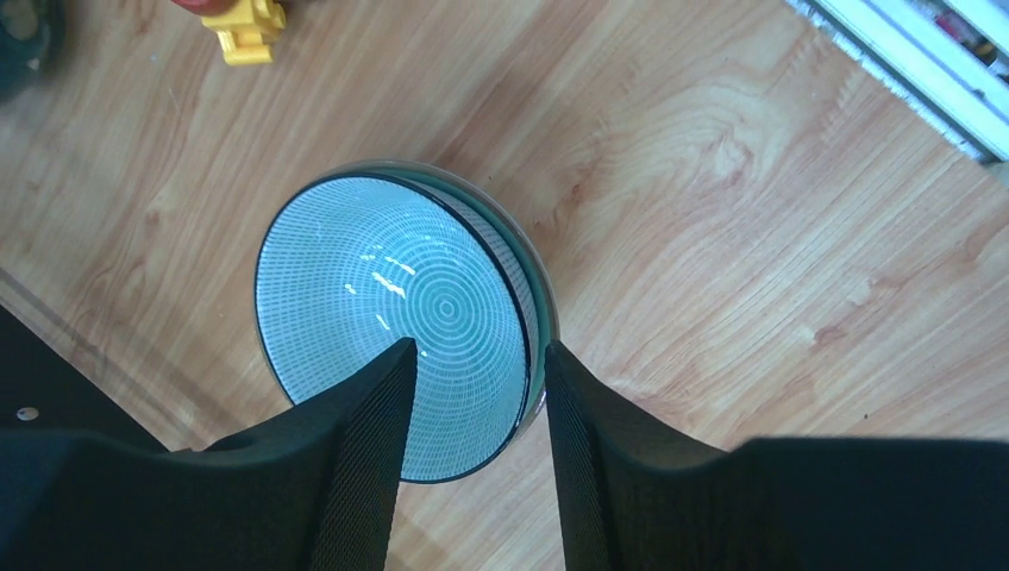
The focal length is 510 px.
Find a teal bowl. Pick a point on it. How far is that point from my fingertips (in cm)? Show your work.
Where the fingertips would meet: at (479, 350), depth ≈ 14.9 cm
Teal bowl: at (369, 286), depth ≈ 19.5 cm
Ahead = object depth − fingertip depth = 19.5 − 14.9 = 4.6 cm
Right of the fingertips ≈ -4.4 cm
Down from the fingertips ≈ -1.8 cm
Straight-line distance = √(ahead² + right² + down²) = √(4.6² + (-4.4)² + (-1.8)²) = 6.6 cm
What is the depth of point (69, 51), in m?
0.264
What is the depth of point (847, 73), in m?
0.187
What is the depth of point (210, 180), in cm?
26.4
